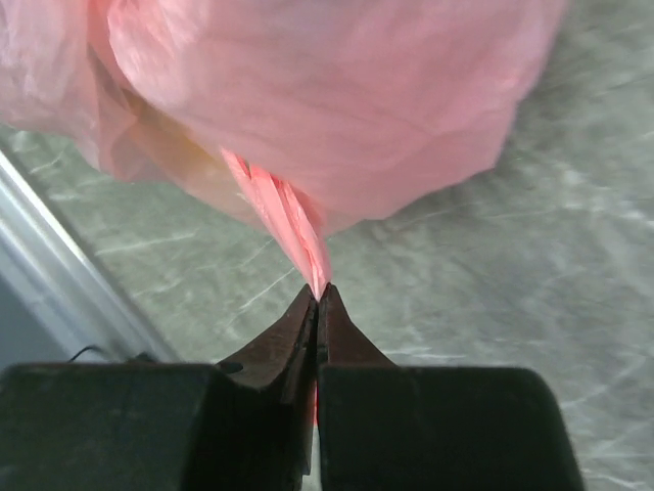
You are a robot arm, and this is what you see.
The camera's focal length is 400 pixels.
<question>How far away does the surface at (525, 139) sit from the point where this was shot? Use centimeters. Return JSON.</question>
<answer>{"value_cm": 19.7}</answer>
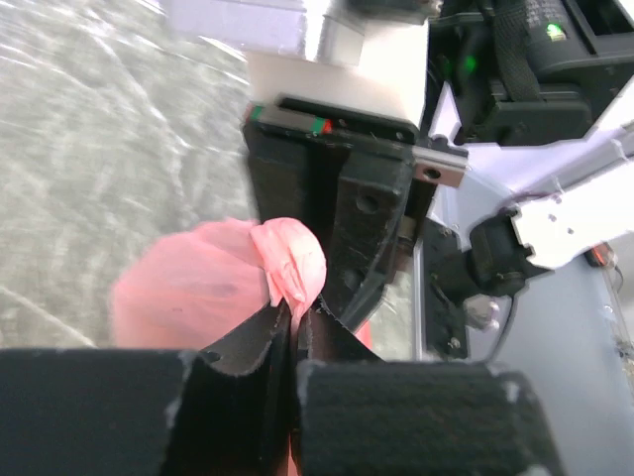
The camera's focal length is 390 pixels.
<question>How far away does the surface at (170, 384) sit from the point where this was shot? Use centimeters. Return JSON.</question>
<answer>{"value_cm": 3.2}</answer>
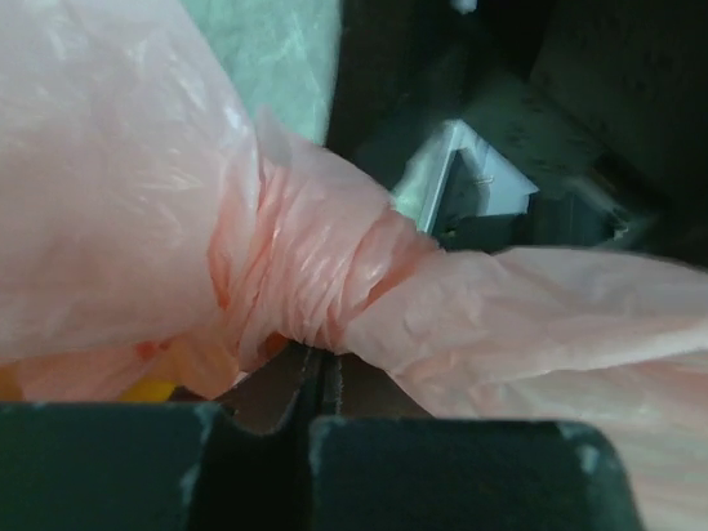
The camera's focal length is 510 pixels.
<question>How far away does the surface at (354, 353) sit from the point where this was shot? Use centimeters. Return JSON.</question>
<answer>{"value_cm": 10.4}</answer>
